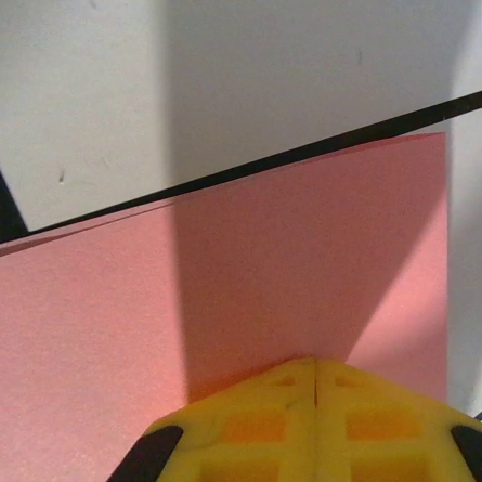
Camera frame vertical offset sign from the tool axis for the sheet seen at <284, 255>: Up.
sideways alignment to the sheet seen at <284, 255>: Left: 0.005 m.
